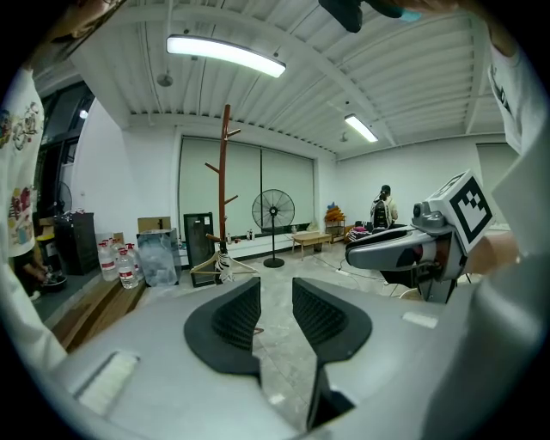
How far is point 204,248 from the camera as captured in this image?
159.2 centimetres

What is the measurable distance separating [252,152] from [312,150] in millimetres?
1710

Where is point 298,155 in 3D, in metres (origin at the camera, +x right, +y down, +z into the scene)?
(0.597, -1.682, 3.394)

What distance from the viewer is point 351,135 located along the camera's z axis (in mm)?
2650

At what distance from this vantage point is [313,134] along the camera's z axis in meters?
2.80

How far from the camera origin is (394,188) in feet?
8.52

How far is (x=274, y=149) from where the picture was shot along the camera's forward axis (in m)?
2.99

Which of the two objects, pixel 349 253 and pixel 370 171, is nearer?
pixel 349 253

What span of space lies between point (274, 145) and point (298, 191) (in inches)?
52.22

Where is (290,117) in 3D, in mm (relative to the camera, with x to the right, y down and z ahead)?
(250, -1934, 2164)

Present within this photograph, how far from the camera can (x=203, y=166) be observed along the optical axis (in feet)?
7.35

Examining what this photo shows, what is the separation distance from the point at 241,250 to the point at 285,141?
2.69 m

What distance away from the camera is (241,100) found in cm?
165.9

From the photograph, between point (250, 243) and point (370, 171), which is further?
point (370, 171)

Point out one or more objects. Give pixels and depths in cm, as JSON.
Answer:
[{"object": "stand", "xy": [223, 185], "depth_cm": 65.7}, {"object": "umbrella", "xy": [225, 268], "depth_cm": 64.7}]

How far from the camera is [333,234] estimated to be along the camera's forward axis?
153.24 inches

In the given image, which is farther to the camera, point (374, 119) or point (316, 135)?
point (316, 135)

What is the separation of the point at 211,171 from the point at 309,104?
2.19 meters
